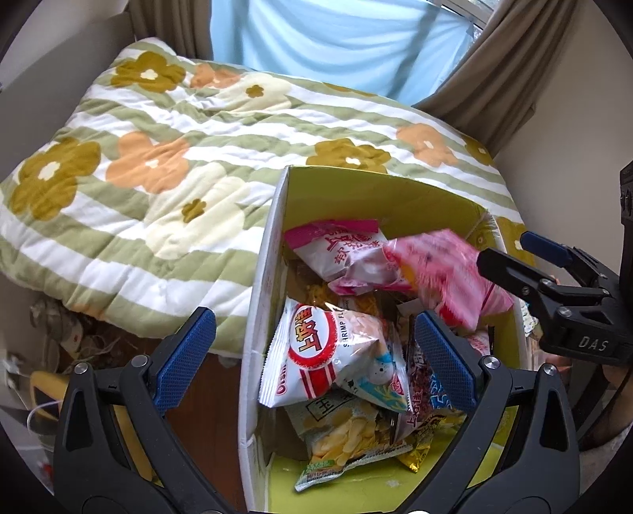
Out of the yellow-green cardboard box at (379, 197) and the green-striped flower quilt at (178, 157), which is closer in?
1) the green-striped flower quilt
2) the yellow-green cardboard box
2) the yellow-green cardboard box
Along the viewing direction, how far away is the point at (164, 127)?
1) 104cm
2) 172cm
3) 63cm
3) 63cm
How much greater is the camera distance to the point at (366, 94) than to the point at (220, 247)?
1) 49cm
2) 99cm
1) 49cm
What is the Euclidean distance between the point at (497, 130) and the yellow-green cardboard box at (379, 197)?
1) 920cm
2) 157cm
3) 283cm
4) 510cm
2) 157cm
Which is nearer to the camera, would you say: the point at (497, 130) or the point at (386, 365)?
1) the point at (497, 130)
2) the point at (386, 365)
2) the point at (386, 365)
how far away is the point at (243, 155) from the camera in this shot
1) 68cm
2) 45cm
1) 68cm
